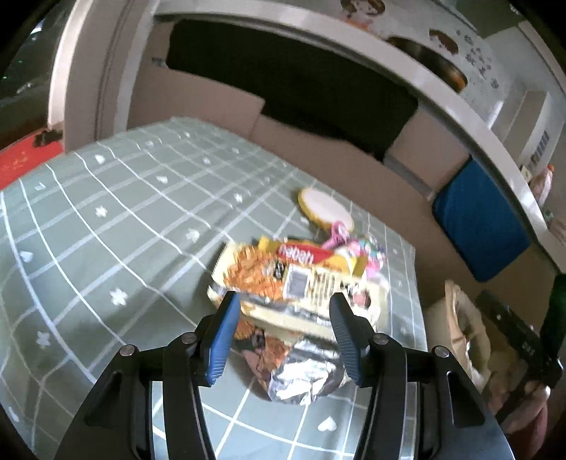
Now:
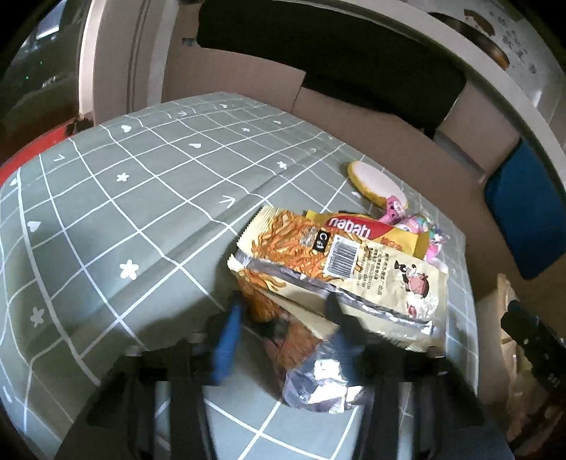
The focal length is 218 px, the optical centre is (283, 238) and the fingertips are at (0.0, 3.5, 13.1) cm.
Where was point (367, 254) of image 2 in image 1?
[316, 278]
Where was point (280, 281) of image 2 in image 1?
[250, 305]
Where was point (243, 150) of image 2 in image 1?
[204, 183]
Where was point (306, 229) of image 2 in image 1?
[266, 261]
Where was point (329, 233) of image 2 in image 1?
[285, 263]
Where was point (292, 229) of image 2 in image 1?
[254, 261]
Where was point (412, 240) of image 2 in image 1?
[351, 262]
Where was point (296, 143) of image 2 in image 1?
[252, 173]
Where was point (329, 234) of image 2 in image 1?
[285, 264]
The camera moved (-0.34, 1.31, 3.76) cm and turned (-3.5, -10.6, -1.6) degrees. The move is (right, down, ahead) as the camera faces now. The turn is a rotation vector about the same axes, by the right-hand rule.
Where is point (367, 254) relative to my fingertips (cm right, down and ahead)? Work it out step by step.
Same point in image 1: (316, 278)
Lens distortion: too large to triangulate
Depth by eye ≈ 15.1 cm
Right of the camera ≈ 6.1 cm
Down from the camera ≈ 1.2 cm
Offset = (right, down, depth) - fingertips = (6.1, 1.2, 15.1) - (0.0, 3.5, 13.1) = (6.1, -2.3, 2.0) cm
Would closing now pinch that exact spot? no
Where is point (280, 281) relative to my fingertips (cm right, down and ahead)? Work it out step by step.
Same point in image 1: (250, 305)
Lens distortion: small
With the camera's turn undone = (250, 305) rotated by (3.5, 10.6, 1.6) degrees = (289, 290)
Parallax in x = 289 - 280 = 9 px, too small to triangulate
Depth by eye ≈ 12.5 cm
Right of the camera = (x - centre x) · depth / focal length = (280 - 283) · 12.5 / 218 = -0.2 cm
Down from the camera = (y - centre y) · depth / focal length = (281 - 238) · 12.5 / 218 = 2.5 cm
Offset = (right, down, depth) - fingertips = (-0.2, 2.5, 12.5) - (0.0, 3.5, 13.1) = (-0.2, -1.0, -0.6) cm
Would closing now pinch that exact spot? maybe
